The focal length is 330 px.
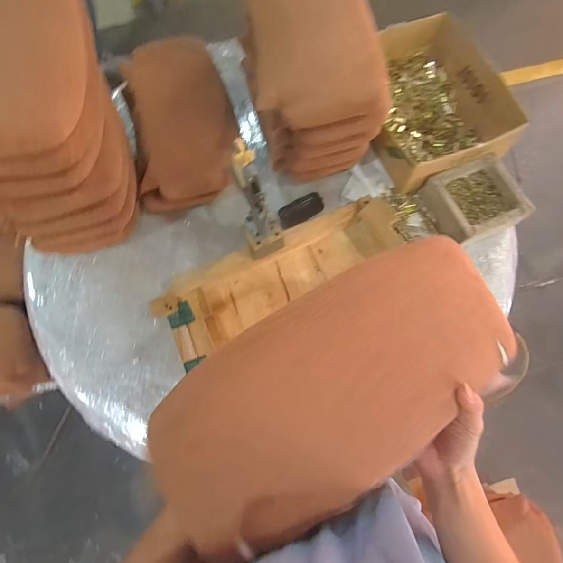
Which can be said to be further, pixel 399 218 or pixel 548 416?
pixel 548 416

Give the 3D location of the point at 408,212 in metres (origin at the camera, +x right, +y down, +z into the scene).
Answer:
(0.312, -0.169, 0.801)

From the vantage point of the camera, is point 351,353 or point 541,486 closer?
point 351,353

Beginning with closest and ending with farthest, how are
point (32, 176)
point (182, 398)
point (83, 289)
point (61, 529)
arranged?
1. point (182, 398)
2. point (32, 176)
3. point (83, 289)
4. point (61, 529)

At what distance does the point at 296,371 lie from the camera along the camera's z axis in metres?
0.329

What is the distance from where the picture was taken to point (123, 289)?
2.463ft

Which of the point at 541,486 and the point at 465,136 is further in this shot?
the point at 541,486

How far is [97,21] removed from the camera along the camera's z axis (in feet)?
5.879

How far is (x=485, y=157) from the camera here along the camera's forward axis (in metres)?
0.766

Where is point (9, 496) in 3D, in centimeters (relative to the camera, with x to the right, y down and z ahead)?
(-117.9, 93.0, 141.9)

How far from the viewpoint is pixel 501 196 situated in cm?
75.8

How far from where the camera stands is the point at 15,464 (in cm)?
142.7

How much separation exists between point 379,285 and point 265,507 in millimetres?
249

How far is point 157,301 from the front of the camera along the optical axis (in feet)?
2.192

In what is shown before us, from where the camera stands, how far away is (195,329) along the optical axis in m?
0.668

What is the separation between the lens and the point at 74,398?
2.284ft

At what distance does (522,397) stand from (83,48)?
196.7cm

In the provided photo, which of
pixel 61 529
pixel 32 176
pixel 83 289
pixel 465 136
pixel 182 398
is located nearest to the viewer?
pixel 182 398

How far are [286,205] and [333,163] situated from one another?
0.474ft

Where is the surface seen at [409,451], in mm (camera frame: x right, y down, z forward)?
(138, 182, 351)

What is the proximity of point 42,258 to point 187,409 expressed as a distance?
2.242 ft

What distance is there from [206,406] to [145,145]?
0.666 metres

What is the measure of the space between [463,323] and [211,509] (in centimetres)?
33.7
